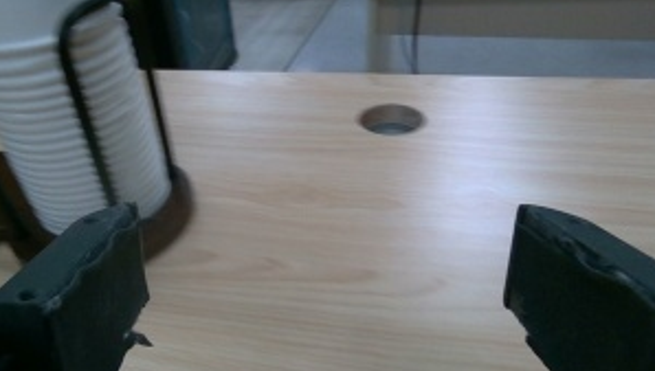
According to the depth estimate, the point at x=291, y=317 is 0.217 m from the camera.
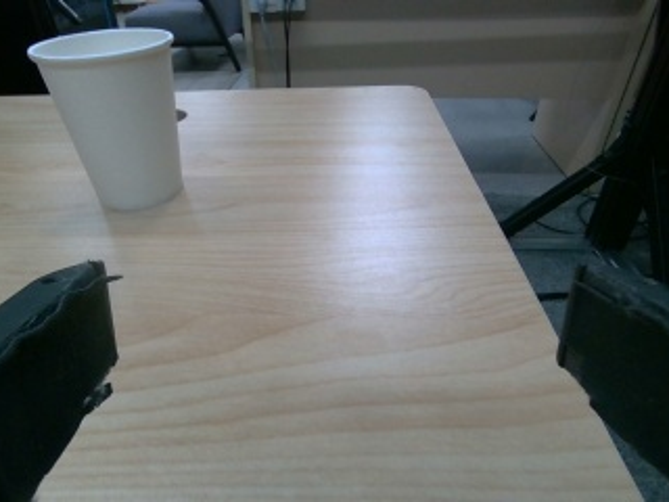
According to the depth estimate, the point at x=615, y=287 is 0.078 m from the camera.
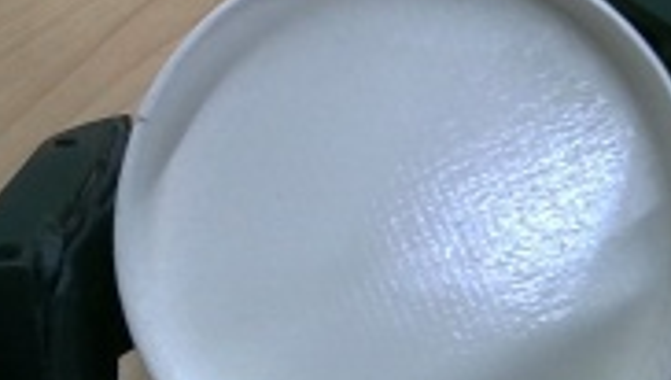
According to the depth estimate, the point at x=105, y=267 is 0.085 m from the camera.
